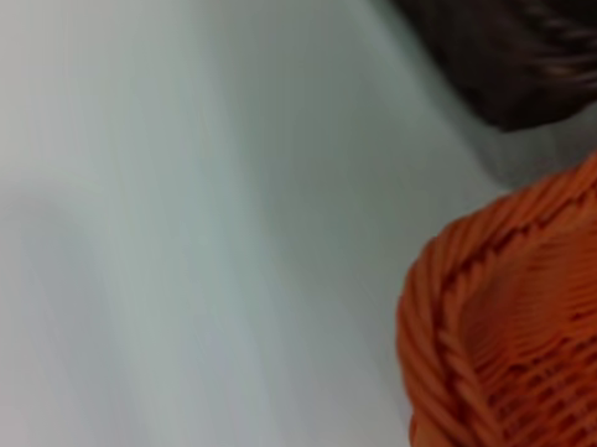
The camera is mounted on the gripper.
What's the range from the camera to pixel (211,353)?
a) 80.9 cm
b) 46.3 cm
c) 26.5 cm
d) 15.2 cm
c)
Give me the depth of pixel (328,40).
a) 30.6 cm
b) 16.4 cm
a)
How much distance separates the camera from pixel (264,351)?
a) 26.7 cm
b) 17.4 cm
a)
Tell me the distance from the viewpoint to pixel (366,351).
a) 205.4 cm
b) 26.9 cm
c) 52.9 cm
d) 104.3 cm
b)
